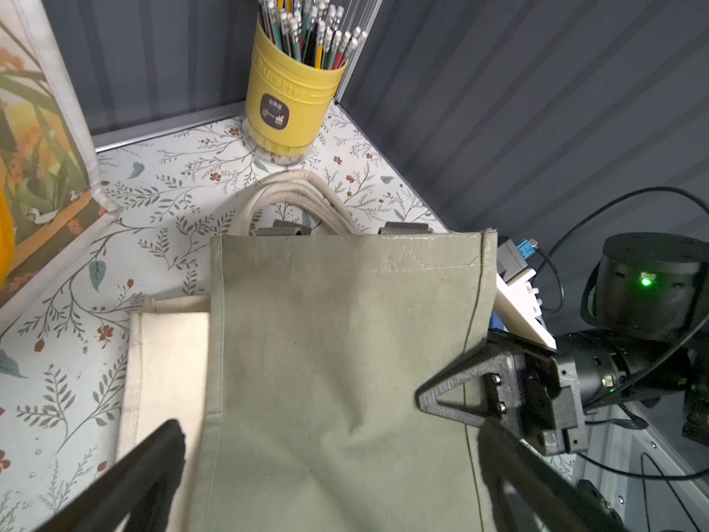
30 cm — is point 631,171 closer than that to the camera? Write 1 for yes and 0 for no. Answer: 0
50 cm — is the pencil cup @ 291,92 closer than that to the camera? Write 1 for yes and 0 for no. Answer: 1
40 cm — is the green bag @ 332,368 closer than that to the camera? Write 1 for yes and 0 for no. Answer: 1
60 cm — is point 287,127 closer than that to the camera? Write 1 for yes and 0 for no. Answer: 1
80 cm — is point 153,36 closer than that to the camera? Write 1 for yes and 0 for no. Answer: 1
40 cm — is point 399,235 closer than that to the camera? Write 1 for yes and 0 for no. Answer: 1
